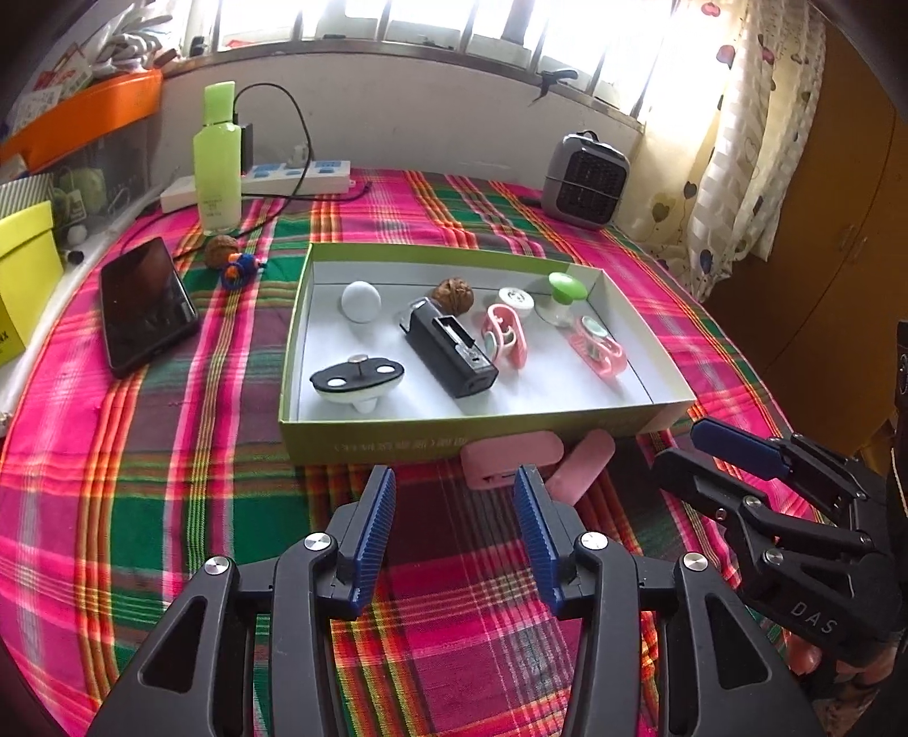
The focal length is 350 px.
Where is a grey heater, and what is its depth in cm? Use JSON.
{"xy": [584, 181], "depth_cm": 39.5}
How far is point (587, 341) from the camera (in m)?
0.243
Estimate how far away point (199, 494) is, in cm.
12.6
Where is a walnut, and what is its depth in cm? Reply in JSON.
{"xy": [452, 294], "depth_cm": 22.2}
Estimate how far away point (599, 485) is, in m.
0.179
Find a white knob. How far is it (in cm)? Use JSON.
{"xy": [360, 301], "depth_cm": 20.4}
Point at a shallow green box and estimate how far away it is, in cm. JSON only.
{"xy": [398, 439], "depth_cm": 14.3}
